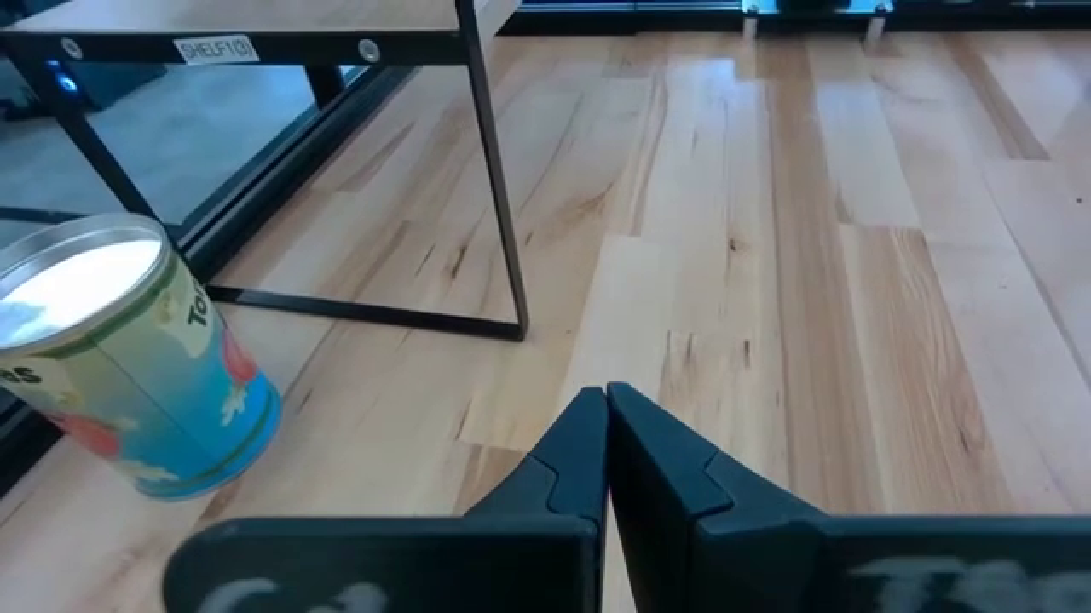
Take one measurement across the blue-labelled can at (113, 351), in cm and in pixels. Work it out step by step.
Actual size ≈ 11.6 cm
Edges: (31, 235), (211, 490)
Size in the image = √((211 - 31)² + (490 - 235)²) = 312 px
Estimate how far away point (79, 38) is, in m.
0.21
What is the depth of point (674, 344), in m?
0.27
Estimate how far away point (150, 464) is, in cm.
21.0
